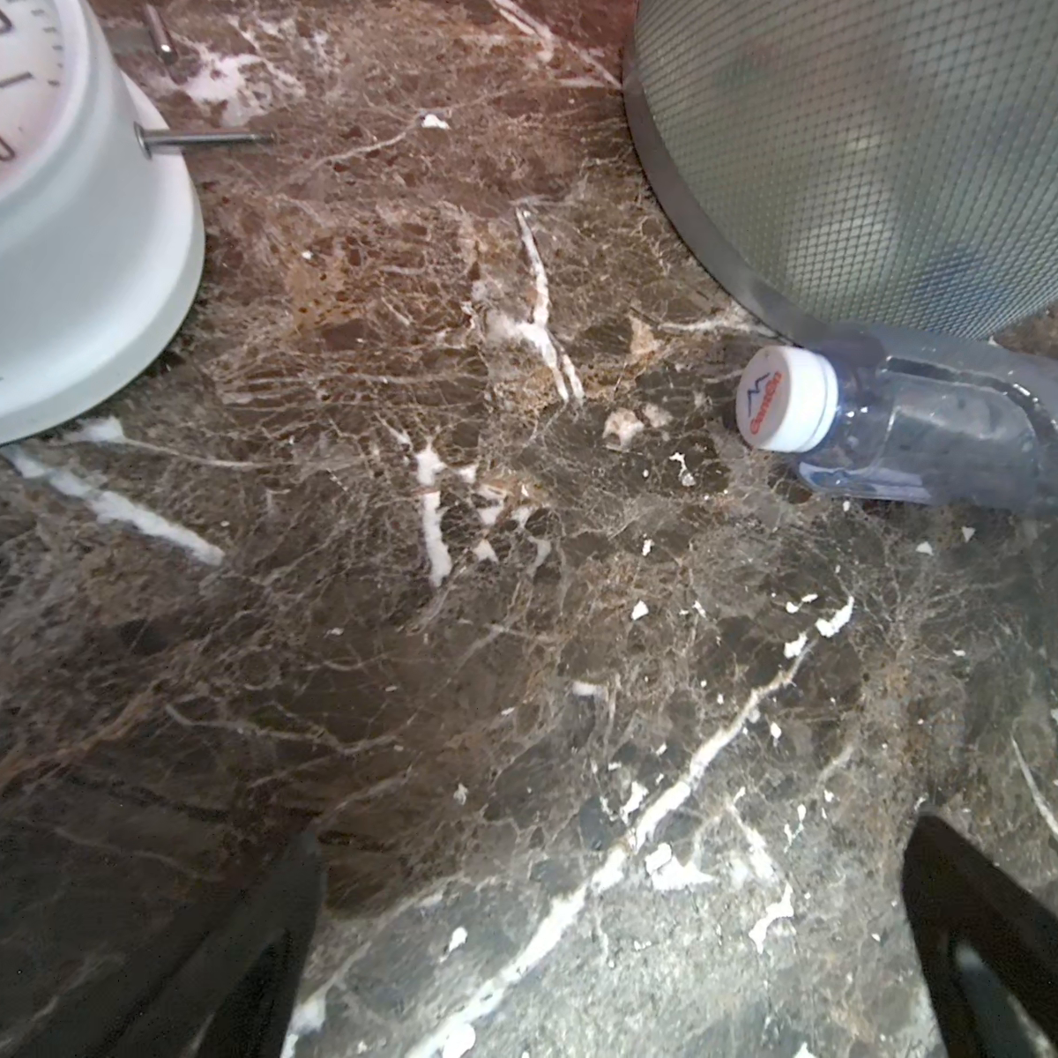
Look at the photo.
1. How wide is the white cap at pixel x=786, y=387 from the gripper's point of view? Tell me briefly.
Close to 3.3 cm.
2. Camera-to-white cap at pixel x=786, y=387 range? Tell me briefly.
Approximately 18.5 cm.
